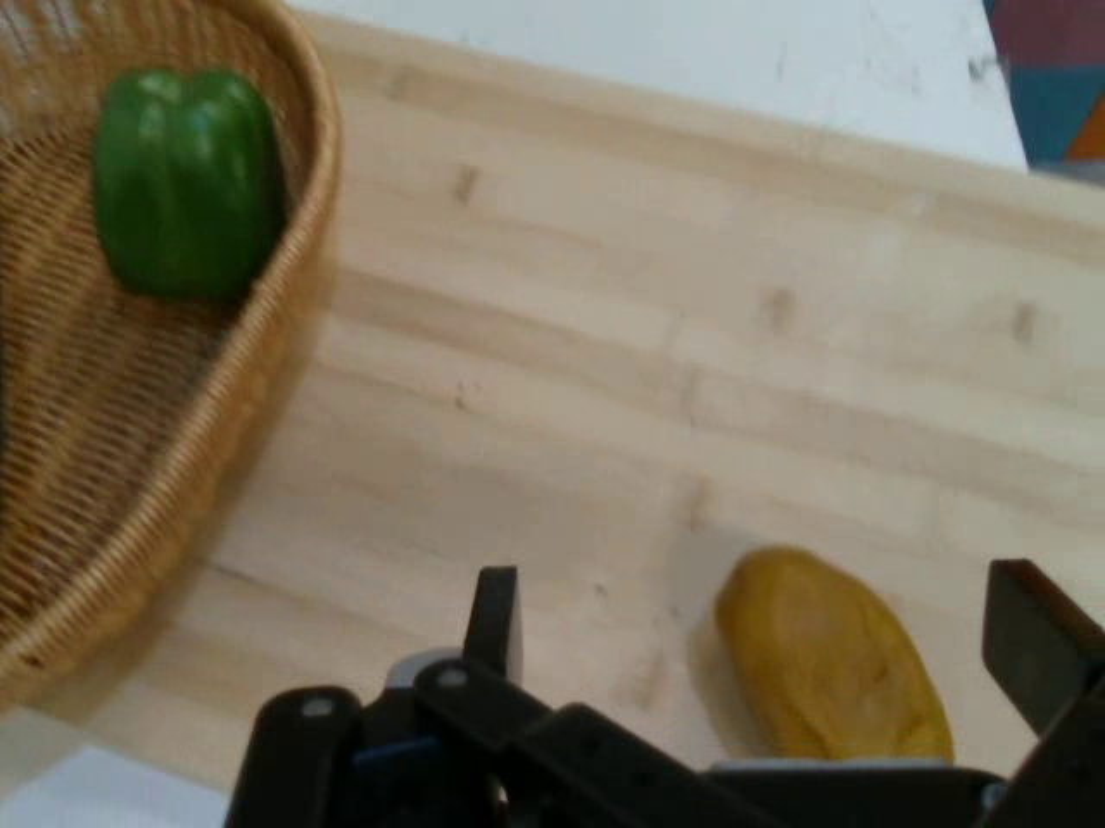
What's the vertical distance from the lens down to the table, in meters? The camera is at 0.379 meters.
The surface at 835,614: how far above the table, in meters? Its height is 0.053 meters.
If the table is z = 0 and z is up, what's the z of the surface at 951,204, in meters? It's 0.000 meters up.
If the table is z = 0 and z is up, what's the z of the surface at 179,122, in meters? Its height is 0.086 meters.
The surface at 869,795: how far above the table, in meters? Its height is 0.266 meters.
